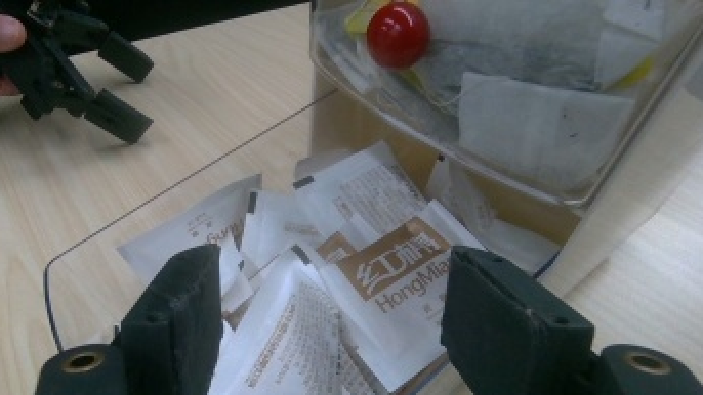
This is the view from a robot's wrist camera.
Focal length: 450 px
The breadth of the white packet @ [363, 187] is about 4.5 cm.
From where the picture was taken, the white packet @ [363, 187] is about 19.5 cm away.
